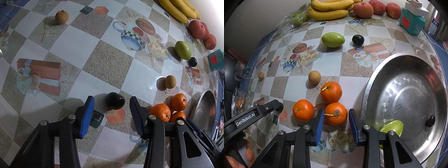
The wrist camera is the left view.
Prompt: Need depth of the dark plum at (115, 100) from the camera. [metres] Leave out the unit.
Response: 0.127

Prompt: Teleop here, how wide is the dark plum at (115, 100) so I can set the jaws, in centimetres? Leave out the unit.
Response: 2.8

